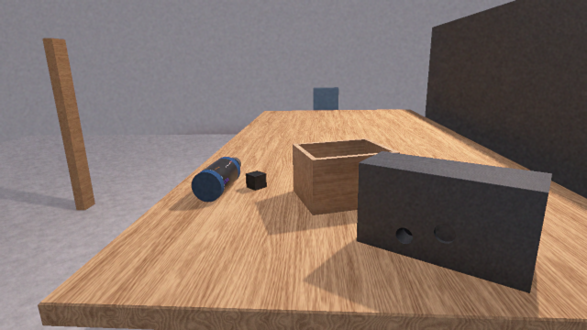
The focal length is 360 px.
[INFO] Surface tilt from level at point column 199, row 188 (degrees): 90 degrees
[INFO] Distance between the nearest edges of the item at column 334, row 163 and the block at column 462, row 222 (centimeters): 5.5cm
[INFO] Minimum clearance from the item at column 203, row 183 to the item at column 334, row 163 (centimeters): 11.6cm
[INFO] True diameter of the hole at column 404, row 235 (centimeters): 2.2cm
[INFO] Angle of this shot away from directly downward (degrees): 74 degrees
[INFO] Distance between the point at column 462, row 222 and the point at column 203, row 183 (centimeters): 42.6cm
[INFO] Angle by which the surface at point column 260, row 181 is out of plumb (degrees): 1 degree
